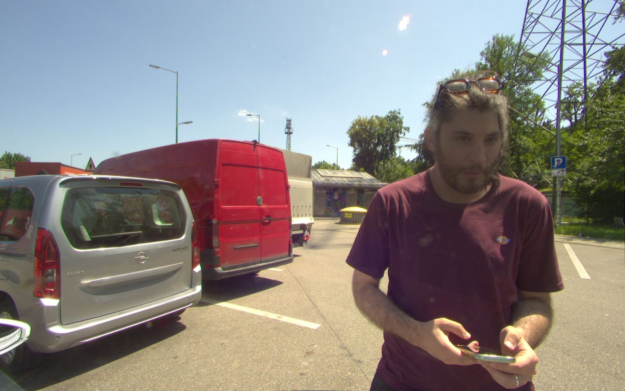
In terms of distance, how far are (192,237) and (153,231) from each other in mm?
578

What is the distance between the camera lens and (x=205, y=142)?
5168mm

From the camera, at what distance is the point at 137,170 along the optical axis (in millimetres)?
6324

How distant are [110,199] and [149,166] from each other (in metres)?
3.13

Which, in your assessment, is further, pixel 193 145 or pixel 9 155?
pixel 9 155

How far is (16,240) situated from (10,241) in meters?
0.09

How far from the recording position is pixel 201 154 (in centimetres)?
515

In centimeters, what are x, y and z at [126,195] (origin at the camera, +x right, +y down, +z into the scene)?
(-192, -6, 328)

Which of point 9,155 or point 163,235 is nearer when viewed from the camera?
point 163,235

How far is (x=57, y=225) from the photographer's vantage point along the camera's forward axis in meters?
2.77

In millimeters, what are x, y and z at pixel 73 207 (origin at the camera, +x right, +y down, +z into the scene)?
(-2173, 55, 2894)

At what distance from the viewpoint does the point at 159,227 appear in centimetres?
364

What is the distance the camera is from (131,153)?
21.7 ft

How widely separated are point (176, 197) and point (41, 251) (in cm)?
143

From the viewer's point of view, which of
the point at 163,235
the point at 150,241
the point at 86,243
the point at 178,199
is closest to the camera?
the point at 86,243

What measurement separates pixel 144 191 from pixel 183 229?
611 millimetres

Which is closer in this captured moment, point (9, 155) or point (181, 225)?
point (181, 225)

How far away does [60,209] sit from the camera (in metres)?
2.79

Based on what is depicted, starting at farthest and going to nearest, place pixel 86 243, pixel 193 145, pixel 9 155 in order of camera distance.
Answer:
pixel 9 155, pixel 193 145, pixel 86 243

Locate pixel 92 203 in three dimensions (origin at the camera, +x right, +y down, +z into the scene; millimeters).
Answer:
(-2064, 17, 3000)

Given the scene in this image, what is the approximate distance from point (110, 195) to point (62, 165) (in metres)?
23.2

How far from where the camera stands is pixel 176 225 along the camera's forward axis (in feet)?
12.8

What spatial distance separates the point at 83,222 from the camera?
3.08 m
